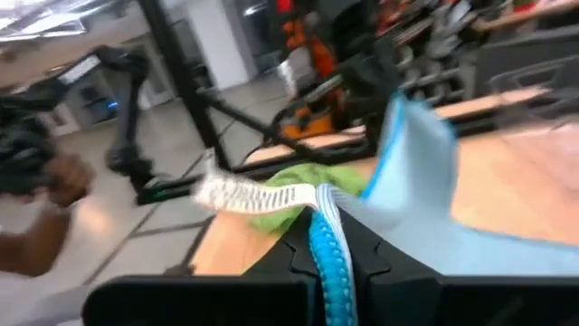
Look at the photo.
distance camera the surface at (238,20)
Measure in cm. 518.8
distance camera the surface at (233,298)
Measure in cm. 3.5
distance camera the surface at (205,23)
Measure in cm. 514.6
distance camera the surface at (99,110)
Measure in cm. 467.2
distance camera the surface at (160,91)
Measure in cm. 499.0
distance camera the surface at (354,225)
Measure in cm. 8.4
